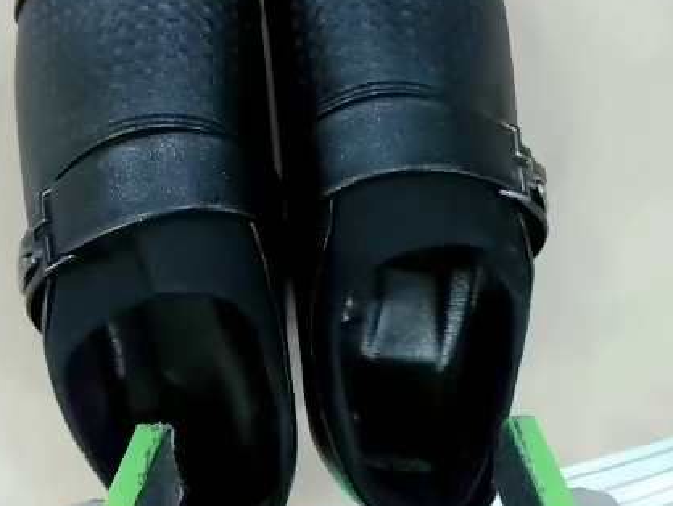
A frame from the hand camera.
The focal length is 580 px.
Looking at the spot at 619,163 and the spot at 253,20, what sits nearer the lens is the spot at 253,20.
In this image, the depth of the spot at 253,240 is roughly 13.8 centimetres.
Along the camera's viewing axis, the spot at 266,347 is 14.4 centimetres out.
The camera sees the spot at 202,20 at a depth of 14.7 centimetres.
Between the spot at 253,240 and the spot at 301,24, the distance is 6.5 centimetres.
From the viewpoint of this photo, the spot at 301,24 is 15.7 centimetres away.
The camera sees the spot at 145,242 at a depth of 13.1 centimetres.
